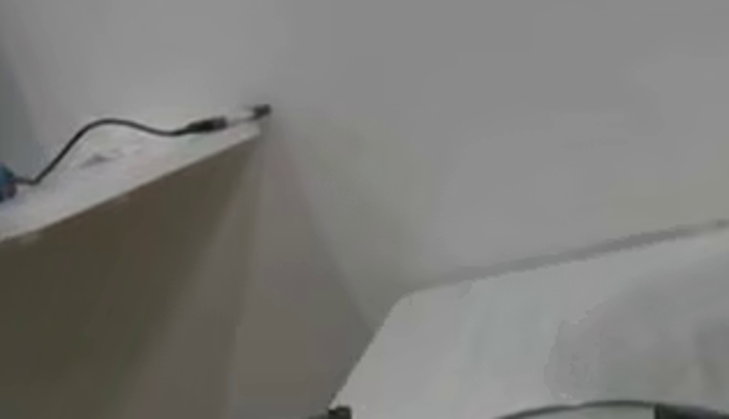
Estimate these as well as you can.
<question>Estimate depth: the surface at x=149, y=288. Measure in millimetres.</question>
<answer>866</answer>
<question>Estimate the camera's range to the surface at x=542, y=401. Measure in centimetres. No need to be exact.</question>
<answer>49</answer>
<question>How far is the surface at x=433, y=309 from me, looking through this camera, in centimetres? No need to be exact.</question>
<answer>72</answer>
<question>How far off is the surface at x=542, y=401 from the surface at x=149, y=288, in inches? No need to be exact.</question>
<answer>20</answer>
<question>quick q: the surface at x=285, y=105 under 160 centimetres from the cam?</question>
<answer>yes</answer>
